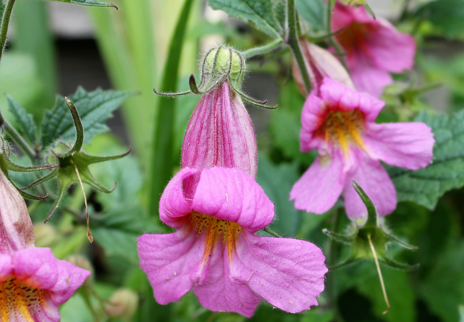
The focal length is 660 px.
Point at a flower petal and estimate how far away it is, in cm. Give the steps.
Location: (280, 270)
Edge pixels: (235, 251), (323, 289)
Apparent size = √((323 - 235)² + (289 - 251)²) = 96 px
Actual size ≈ 2.4 cm
Depth = focal length × actual size / apparent size = 660 × 2.4 / 96 = 16.5 cm
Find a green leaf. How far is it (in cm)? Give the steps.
Location: (87, 113)
Edge pixels: (42, 131), (132, 91)
Apparent size = √((132 - 42)² + (131 - 91)²) = 98 px
Actual size ≈ 3.2 cm
Depth = focal length × actual size / apparent size = 660 × 3.2 / 98 = 21.6 cm
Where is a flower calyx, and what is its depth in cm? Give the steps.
Location: (73, 164)
Edge pixels: (46, 221), (76, 110)
Apparent size = √((76 - 46)² + (221 - 110)²) = 115 px
Actual size ≈ 3.1 cm
Depth = focal length × actual size / apparent size = 660 × 3.1 / 115 = 17.8 cm
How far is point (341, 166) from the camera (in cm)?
19.4
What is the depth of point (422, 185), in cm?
21.4
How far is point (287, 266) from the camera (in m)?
0.167
